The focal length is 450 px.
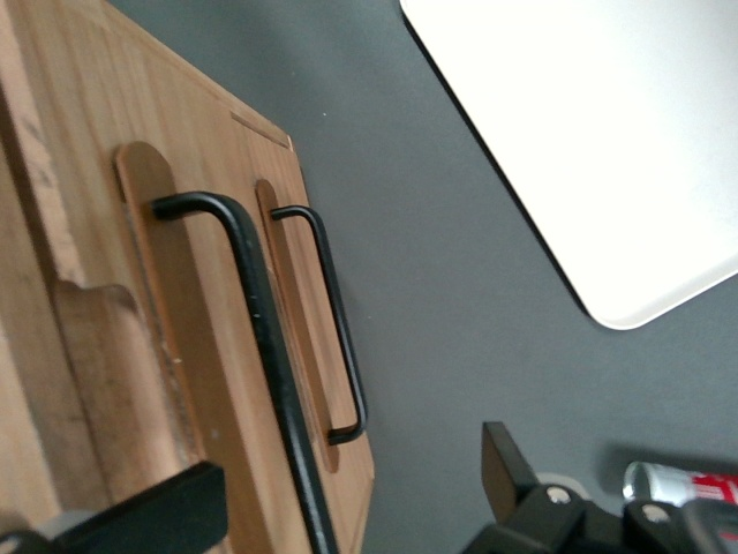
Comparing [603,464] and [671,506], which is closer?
[671,506]

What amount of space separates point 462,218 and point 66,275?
0.342 m

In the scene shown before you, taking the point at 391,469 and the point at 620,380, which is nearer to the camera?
the point at 620,380

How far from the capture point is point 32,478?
0.100 m

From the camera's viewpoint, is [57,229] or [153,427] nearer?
[57,229]

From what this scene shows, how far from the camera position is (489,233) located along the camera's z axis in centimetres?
41.1

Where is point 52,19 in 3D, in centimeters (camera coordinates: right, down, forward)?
(-9.6, -7.7, 13.1)

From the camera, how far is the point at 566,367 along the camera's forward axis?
420 mm

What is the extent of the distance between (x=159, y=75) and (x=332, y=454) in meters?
0.256

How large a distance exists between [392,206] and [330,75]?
5.19 inches

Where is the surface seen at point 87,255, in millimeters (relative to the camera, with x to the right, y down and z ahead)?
(-79, -6, 121)

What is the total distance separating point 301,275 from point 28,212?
228 mm

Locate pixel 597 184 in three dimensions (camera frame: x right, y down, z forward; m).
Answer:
(0.198, -0.083, 0.392)

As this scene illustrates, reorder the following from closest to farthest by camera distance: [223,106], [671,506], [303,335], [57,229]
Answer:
1. [671,506]
2. [57,229]
3. [223,106]
4. [303,335]

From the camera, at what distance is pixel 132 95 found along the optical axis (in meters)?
0.162

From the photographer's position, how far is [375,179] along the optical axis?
41.6 cm

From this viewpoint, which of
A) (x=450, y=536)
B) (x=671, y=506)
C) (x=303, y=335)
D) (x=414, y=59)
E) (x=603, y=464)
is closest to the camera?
(x=671, y=506)

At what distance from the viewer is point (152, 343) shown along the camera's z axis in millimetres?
142

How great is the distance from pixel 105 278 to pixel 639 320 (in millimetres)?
425

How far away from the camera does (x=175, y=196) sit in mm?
151

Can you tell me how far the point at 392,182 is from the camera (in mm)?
414

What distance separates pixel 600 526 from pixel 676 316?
1.267 ft

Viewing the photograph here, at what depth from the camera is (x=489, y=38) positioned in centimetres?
38.5
